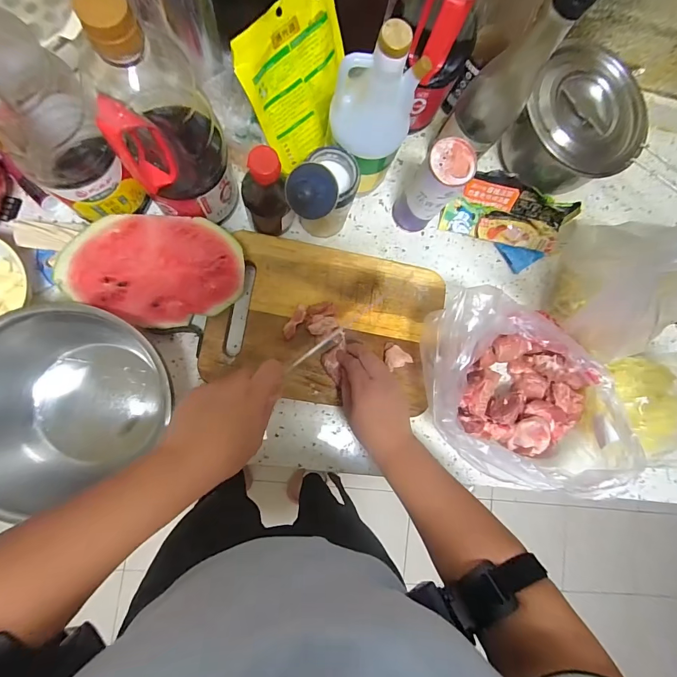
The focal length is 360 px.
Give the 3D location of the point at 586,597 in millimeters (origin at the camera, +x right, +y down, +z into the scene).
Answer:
(1109, 1161, 1628)

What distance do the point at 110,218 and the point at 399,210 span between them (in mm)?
357

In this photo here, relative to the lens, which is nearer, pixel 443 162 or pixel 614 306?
pixel 614 306

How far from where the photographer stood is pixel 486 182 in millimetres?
518

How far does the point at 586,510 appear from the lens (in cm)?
165.7

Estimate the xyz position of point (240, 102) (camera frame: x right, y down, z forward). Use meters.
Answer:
(-0.112, -0.272, 0.419)

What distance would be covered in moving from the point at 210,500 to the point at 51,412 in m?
0.36

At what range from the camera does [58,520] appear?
25.2cm

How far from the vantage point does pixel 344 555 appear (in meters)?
0.33

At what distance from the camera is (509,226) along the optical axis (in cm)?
51.7

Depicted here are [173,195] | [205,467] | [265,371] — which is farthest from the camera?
[173,195]

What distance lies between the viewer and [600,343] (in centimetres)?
43.1

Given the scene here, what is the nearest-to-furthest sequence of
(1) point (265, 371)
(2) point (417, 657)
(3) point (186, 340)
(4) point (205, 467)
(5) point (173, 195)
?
(2) point (417, 657) < (4) point (205, 467) < (1) point (265, 371) < (5) point (173, 195) < (3) point (186, 340)

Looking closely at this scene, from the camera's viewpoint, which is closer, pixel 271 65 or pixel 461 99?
pixel 271 65

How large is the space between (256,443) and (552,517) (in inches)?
73.53

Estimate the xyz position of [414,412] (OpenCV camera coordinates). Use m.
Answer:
(0.101, 0.099, 0.485)

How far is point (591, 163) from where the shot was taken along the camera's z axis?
1.463ft

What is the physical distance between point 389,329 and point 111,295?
0.32m

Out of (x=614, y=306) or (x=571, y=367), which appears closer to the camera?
(x=614, y=306)

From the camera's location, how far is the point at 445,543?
340mm

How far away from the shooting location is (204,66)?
40.6 centimetres

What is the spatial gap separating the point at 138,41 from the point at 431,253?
1.287 ft

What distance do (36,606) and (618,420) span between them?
1.924ft
